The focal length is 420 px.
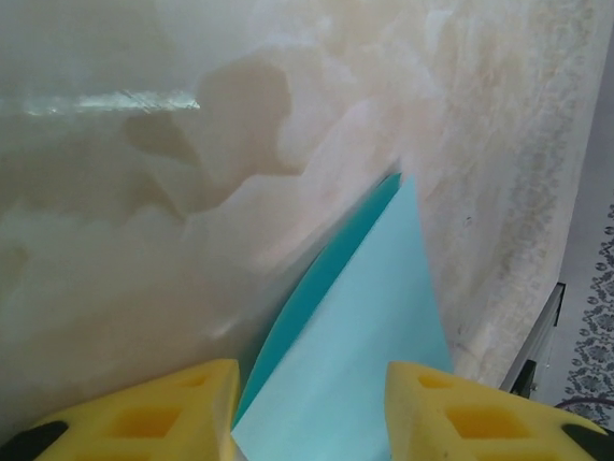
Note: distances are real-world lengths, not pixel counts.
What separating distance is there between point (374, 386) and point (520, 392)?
1.292 feet

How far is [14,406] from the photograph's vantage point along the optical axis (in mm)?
63

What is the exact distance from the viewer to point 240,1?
0.079 meters

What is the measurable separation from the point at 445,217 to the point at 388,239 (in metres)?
0.053

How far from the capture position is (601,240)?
63.3 centimetres

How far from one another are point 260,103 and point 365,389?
0.124m

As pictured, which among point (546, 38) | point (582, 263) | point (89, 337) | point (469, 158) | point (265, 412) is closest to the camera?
point (89, 337)

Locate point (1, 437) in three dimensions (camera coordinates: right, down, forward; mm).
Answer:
(-46, 31, 63)

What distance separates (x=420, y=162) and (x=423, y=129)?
0.012 m

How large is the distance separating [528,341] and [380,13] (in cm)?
51.0

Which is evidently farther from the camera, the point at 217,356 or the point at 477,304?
the point at 477,304

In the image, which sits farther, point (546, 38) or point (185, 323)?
point (546, 38)

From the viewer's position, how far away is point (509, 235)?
29.5cm

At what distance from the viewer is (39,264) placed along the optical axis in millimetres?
62

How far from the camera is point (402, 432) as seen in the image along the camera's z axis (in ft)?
0.259

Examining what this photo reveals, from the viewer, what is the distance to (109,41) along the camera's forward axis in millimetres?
62

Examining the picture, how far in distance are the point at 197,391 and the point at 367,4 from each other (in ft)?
0.330

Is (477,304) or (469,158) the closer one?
(469,158)

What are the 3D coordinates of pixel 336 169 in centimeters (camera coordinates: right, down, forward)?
(0.8, -1.7, 11.5)

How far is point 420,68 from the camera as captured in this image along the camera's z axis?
0.140 m

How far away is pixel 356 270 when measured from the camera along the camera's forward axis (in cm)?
13.8

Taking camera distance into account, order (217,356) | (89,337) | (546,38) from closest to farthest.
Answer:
(89,337) → (217,356) → (546,38)

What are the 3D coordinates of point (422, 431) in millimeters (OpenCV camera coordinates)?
(18, 32, 67)
